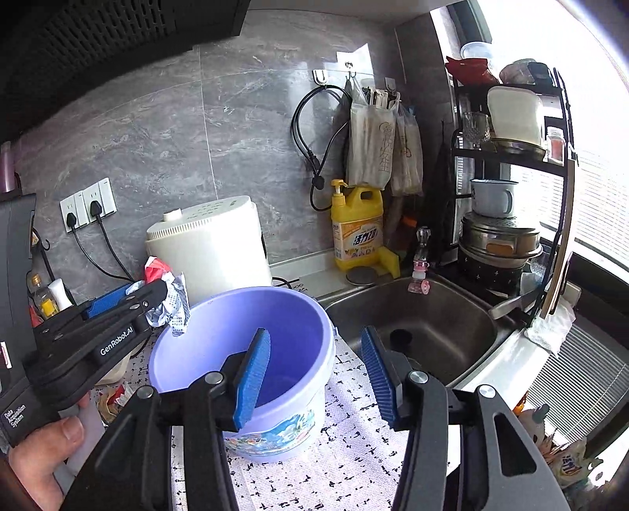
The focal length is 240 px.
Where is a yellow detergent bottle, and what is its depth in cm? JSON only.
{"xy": [357, 215], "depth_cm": 58.9}
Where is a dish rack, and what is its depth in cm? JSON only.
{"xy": [475, 92], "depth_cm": 38.6}
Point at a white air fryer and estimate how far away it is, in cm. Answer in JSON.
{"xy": [210, 242], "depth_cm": 32.8}
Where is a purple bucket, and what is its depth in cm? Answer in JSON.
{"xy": [289, 414], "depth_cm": 15.7}
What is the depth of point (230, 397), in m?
0.068
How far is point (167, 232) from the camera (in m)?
0.308
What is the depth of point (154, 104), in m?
0.365
